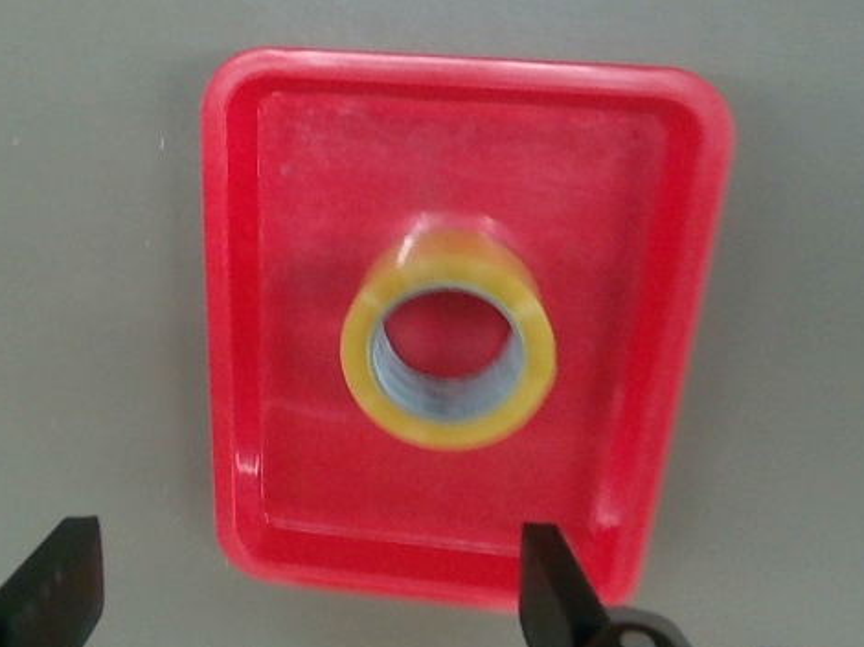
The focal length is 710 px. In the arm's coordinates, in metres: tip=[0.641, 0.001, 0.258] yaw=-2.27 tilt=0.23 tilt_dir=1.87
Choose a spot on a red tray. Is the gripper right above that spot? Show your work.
Red tray: at (594, 162)
Spot straight below the gripper: (391, 271)
Gap right in the picture ≈ 0.106 m
Gap up in the picture ≈ 0.051 m
Picture right, in the arm's axes = (cos(yaw), sin(yaw)) = (cos(-2.27), sin(-2.27)) = (-0.644, -0.765)
Picture up, in the arm's axes = (-sin(yaw), cos(yaw)) = (0.765, -0.644)
Move = gap right × picture right + gap up × picture up = 0.106 × (-0.644, -0.765) + 0.051 × (0.765, -0.644) = (-0.029, -0.114) m
Goal = tip + move = (0.641, 0.001) + (-0.029, -0.114) = (0.612, -0.113) m
Length of the move = √((-0.029)² + (-0.114)²) = 0.118 m
Lined up (within 0.02 m)? 0.118 ≥ 0.02, so no
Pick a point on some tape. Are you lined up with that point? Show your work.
Tape: at (473, 410)
Spot straight below the gripper: (391, 271)
Gap right in the picture ≈ 0.045 m
Gap up in the picture ≈ -0.080 m
Picture right, in the arm's axes = (cos(yaw), sin(yaw)) = (cos(-2.27), sin(-2.27)) = (-0.644, -0.765)
Picture up, in the arm's axes = (-sin(yaw), cos(yaw)) = (0.765, -0.644)
Move = gap right × picture right + gap up × picture up = 0.045 × (-0.644, -0.765) + (-0.080) × (0.765, -0.644) = (-0.090, 0.017) m
Goal = tip + move = (0.641, 0.001) + (-0.090, 0.017) = (0.551, 0.018) m
Length of the move = √((-0.090)² + 0.017²) = 0.092 m
Lined up (within 0.02 m)? 0.092 ≥ 0.02, so no
